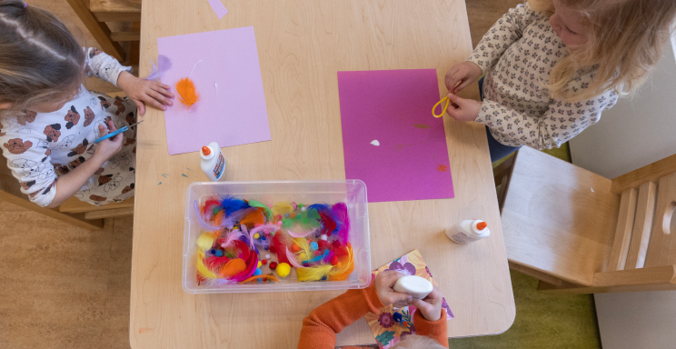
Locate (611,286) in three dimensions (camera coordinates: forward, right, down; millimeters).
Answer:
(1137, 838, 343)

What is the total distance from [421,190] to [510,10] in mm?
595

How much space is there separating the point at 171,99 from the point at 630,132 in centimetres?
170

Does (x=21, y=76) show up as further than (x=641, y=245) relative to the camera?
No

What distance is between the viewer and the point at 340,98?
1.00 meters

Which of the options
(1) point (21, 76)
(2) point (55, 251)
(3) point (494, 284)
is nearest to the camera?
(1) point (21, 76)

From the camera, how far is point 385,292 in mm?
798

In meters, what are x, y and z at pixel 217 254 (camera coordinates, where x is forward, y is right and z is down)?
(0.82, -0.27, 0.18)

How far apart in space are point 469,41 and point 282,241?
0.79 m

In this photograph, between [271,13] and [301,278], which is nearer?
[301,278]

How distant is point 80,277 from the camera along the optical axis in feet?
5.02

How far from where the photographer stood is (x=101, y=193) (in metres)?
1.13

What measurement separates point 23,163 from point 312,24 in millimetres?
783

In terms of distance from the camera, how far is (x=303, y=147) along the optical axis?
952 millimetres

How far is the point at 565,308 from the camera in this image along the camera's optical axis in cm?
163

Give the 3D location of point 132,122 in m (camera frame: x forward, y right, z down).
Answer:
(1.17, -0.65, -0.16)

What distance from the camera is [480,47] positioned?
106 cm

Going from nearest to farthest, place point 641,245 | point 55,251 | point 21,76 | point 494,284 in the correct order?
point 21,76, point 494,284, point 641,245, point 55,251

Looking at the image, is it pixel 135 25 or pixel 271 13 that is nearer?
pixel 271 13

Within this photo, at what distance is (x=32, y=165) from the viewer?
2.81 feet

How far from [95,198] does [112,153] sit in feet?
0.86

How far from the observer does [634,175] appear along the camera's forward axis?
117 cm

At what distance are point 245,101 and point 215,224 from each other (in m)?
0.33
